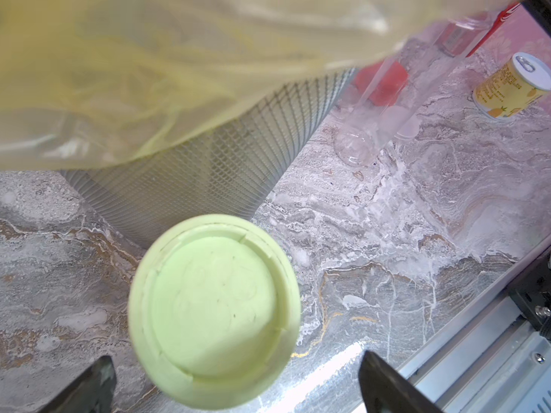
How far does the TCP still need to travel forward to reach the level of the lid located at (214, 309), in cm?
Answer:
3 centimeters
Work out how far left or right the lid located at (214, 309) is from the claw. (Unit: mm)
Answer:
11 millimeters to the left
